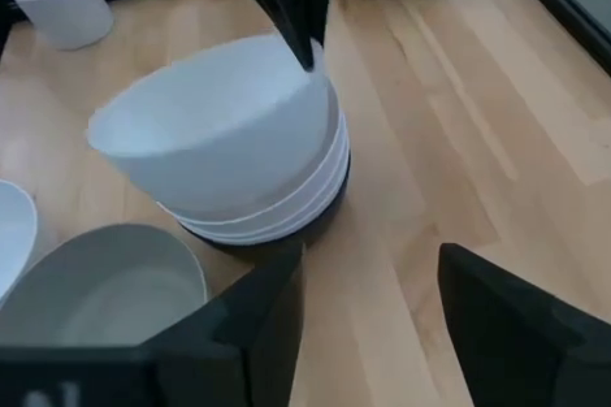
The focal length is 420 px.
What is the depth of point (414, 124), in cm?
43.5
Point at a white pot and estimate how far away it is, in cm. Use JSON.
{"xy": [70, 14], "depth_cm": 53.6}
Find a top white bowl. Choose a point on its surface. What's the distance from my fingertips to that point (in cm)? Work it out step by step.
Where the fingertips would meet: pixel (381, 269), depth ≈ 10.9 cm
Top white bowl: pixel (238, 139), depth ≈ 24.5 cm
Forward = object depth - fingertip depth = 24.5 - 10.9 = 13.6 cm
Right of the fingertips ≈ -7.0 cm
Down from the fingertips ≈ -5.2 cm
Straight-line distance = √(forward² + right² + down²) = √(13.6² + (-7.0)² + (-5.2)²) = 16.2 cm
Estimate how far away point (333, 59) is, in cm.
50.6
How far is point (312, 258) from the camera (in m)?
0.361
